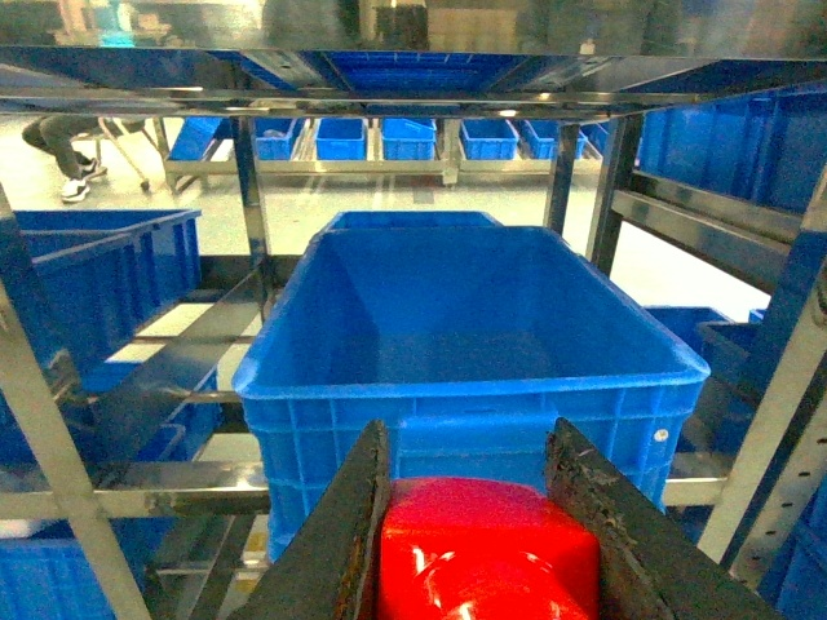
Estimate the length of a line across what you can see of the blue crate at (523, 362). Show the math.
True size ≈ 32.7 cm
Opposite edges: (235, 389), (688, 347)
Size in pixels = sqrt((688 - 235)^2 + (389 - 347)^2) = 455 px
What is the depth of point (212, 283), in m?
1.141
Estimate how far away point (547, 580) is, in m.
0.069
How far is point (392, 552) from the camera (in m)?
0.076
